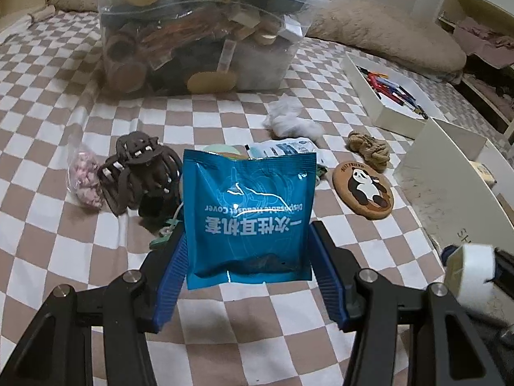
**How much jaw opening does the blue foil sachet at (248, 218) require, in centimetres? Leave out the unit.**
5.7

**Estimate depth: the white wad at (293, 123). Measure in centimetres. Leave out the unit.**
33.2

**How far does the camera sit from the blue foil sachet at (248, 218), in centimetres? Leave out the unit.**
10.6

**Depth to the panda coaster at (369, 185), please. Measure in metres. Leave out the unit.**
0.310

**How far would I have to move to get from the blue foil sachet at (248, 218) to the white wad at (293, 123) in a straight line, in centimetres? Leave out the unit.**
24.7

